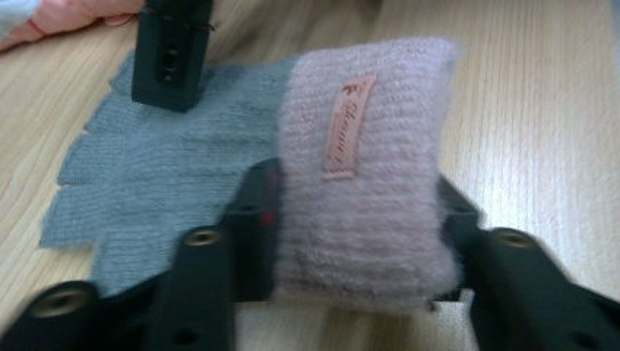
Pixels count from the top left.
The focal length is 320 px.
<question>Looking at this photo, is the spot at pixel 361,209 farther from the camera than the spot at pixel 38,176?</question>
<answer>no</answer>
<question>Estimate how far from the lens the spot at pixel 22,136 is. Use a full sentence.</question>
<answer>The z-distance from the camera to the spot at pixel 22,136 is 17.0 centimetres.</answer>
<question>Estimate the distance from the camera to the spot at pixel 247,56. Use a full sentence.</question>
<answer>The distance from the camera to the spot at pixel 247,56 is 16.6 centimetres.</answer>
